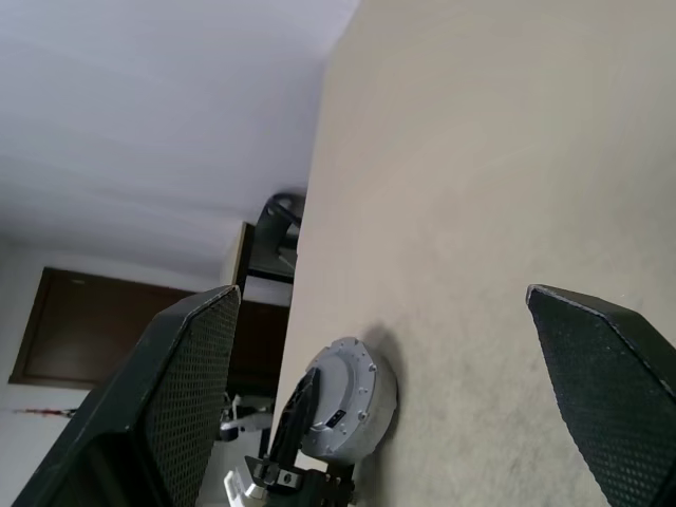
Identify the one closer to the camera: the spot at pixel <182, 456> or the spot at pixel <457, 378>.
spot at pixel <182, 456>
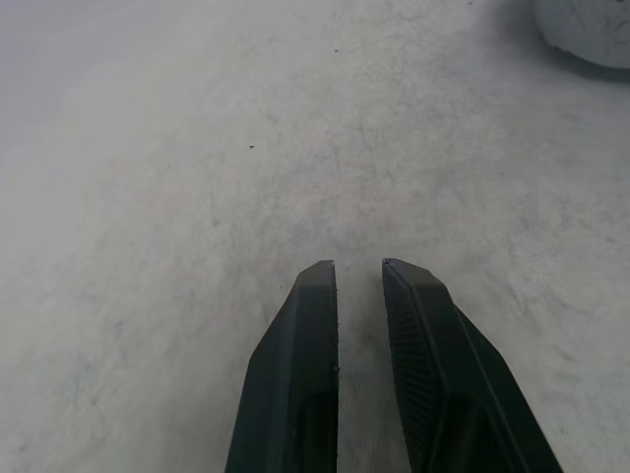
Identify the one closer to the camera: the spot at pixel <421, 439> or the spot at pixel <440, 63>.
spot at pixel <421, 439>
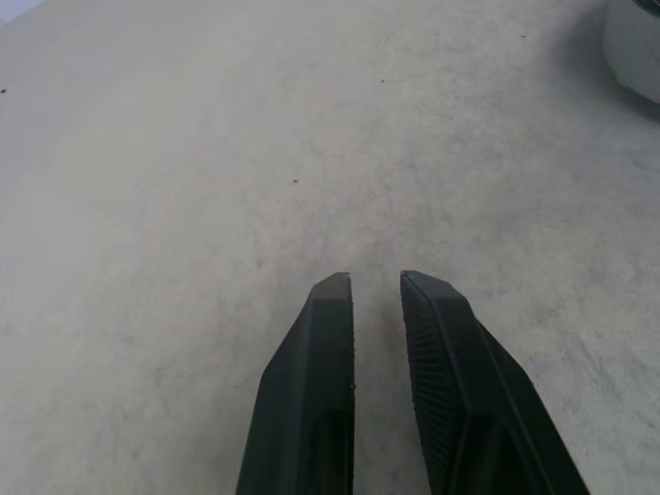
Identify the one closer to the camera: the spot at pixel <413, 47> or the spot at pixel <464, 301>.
spot at pixel <464, 301>
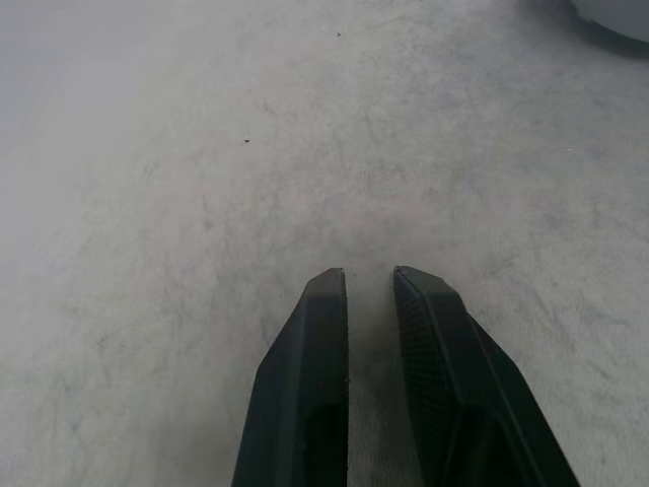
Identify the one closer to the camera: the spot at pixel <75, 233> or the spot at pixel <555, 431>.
spot at pixel <555, 431>
